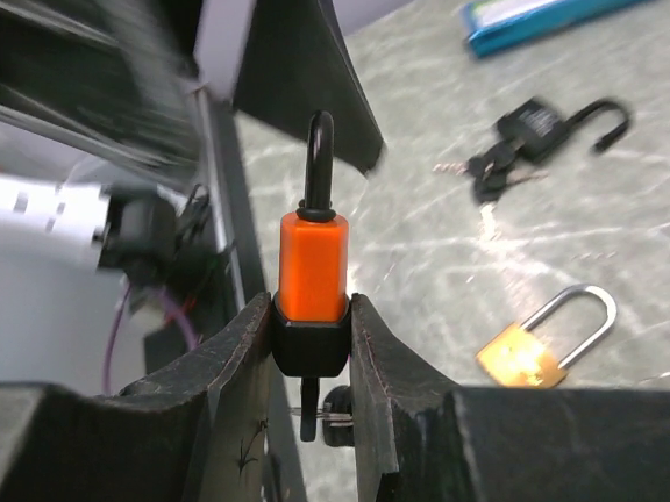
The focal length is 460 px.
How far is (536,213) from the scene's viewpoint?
0.427m

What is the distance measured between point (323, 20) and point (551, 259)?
1.058ft

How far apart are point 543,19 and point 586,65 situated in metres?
0.066

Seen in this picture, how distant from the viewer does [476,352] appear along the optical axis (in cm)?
40.2

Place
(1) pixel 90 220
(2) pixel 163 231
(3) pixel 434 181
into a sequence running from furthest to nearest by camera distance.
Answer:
1. (3) pixel 434 181
2. (2) pixel 163 231
3. (1) pixel 90 220

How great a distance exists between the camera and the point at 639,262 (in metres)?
0.381

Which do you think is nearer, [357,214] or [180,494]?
[180,494]

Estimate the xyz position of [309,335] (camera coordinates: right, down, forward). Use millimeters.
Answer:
(-7, 23, 124)

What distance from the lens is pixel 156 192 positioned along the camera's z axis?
453mm

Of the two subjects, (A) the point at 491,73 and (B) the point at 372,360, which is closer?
(B) the point at 372,360

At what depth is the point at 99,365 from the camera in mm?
551

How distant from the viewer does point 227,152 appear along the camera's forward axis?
24.27 inches

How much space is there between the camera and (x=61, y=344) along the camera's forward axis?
589mm

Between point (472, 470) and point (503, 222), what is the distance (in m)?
0.435

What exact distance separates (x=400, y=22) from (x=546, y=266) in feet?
1.215

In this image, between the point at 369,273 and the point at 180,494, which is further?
the point at 369,273

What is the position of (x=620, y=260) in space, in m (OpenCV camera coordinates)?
(0.241, 0.008, 0.386)

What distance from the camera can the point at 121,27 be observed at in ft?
0.303

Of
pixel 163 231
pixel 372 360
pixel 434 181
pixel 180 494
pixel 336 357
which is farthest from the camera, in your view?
pixel 434 181

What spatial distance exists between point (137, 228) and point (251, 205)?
0.550 ft

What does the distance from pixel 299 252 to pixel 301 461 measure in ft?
1.178

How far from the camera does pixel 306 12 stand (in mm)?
172

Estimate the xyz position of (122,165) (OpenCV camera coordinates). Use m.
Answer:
(-0.047, -0.019, 0.101)
